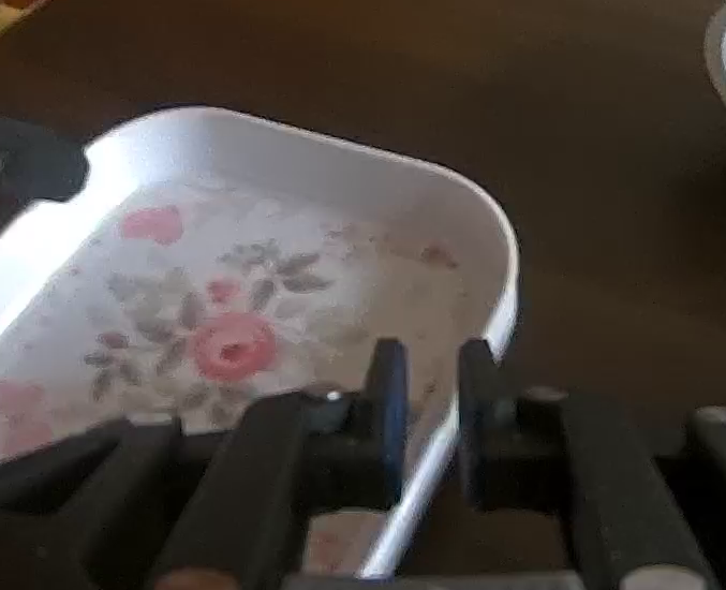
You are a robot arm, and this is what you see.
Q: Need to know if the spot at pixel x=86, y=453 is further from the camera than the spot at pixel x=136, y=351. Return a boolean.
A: false
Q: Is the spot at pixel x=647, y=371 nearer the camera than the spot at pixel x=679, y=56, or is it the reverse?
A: the spot at pixel x=647, y=371
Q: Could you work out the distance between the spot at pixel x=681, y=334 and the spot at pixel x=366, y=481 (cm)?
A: 15.3 centimeters
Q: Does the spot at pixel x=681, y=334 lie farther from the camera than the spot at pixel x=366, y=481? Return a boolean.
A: true
